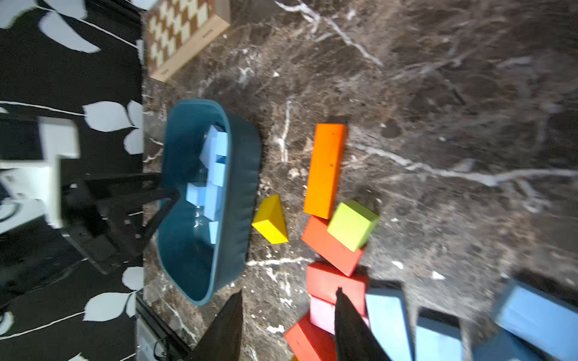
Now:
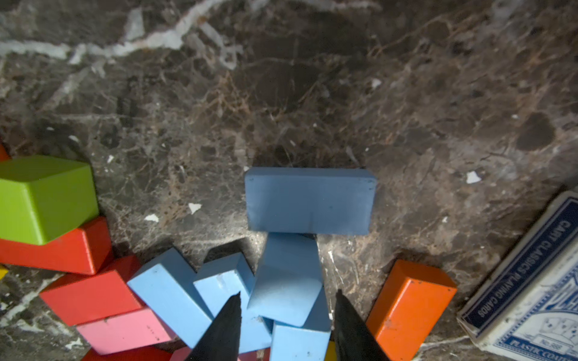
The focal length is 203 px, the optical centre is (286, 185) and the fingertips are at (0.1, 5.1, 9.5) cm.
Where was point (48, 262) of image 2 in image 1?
[327, 254]
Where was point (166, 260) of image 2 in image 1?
[401, 298]
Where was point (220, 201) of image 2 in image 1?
[463, 284]
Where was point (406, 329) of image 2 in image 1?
out of view
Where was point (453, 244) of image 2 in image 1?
out of view
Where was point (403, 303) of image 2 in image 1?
out of view
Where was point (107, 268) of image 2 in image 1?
[355, 278]
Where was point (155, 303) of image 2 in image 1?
[374, 319]
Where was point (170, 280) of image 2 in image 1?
[398, 313]
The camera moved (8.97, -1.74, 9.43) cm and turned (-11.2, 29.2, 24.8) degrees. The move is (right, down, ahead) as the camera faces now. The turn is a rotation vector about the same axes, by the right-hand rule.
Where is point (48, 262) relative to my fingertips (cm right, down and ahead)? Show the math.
Match in image 1: (327, 254)
Lens distortion: small
Corrected for the turn = (327, 254) rotated by (11.2, -29.2, -24.8) degrees = (241, 212)
Shift in x = 241 - 48 = 193 px
Pixels from centre = 241 - 286 = -45 px
Depth = (focal length * move right - pixels from centre * move ahead) / shift = (203 * 8.97 - (-45) * 9.43) / 193 = (1820.91 - (-424.35)) / 193 = 2245.26 / 193 = 11.6 cm
Right of the camera ≈ -13.7 cm
Down from the camera ≈ 4.1 cm
Offset = (right, down, depth) - fingertips = (-13.7, 4.1, 11.6) - (0.1, 5.1, 9.5) = (-13.8, -1.0, 2.1) cm
Would closing now pinch that exact spot? no
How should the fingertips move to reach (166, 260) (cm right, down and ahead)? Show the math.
Match in image 1: (401, 298)
Lens distortion: small
Corrected for the turn = (401, 298) rotated by (11.2, -29.2, -24.8) degrees = (307, 212)
Shift in x = 307 - 166 = 141 px
Pixels from centre = 307 - 286 = 21 px
Depth = (focal length * move right - pixels from centre * move ahead) / shift = (203 * 8.97 - 21 * 9.43) / 141 = (1820.91 - 198.03) / 141 = 1622.88 / 141 = 11.5 cm
Right of the camera ≈ -6.8 cm
Down from the camera ≈ 4.0 cm
Offset = (right, down, depth) - fingertips = (-6.8, 4.0, 11.5) - (0.1, 5.1, 9.5) = (-6.9, -1.1, 2.0) cm
Would closing now pinch that exact spot? no
